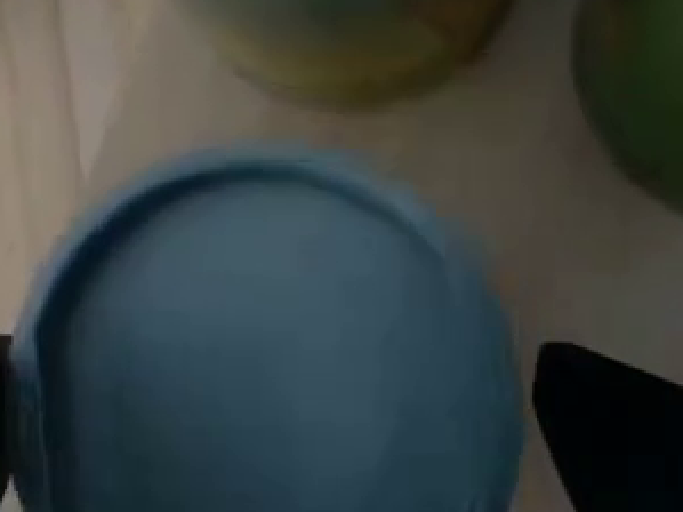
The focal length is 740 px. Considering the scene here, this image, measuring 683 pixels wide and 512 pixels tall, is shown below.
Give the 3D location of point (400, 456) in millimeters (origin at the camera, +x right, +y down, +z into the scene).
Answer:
(7, 25, 96)

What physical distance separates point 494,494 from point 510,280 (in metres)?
0.048

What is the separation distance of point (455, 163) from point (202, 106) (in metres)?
0.050

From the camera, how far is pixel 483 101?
0.137 meters

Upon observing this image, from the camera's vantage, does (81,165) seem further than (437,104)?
Yes

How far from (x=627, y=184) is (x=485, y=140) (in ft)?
0.079

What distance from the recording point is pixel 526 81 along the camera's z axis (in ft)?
0.446

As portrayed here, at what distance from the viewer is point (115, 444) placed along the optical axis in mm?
97

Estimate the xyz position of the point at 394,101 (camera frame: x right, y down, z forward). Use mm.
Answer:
(9, -28, 137)

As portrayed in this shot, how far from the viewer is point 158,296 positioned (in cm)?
9.8

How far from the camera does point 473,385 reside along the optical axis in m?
0.096

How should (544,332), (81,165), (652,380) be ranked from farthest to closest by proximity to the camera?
(81,165)
(544,332)
(652,380)

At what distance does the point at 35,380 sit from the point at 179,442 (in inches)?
0.82

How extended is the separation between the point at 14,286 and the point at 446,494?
25.6cm

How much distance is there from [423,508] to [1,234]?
0.264 m

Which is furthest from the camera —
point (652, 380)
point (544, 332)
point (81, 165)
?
point (81, 165)

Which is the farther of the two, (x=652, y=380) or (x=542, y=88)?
(x=542, y=88)

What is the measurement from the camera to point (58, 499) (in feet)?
0.312

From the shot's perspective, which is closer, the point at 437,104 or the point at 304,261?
the point at 304,261

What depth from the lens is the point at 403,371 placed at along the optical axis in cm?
9.7

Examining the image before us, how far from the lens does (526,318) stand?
13.2 cm

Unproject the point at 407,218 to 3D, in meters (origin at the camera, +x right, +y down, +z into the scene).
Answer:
(0.008, -0.005, 0.095)

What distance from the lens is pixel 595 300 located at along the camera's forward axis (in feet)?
0.429
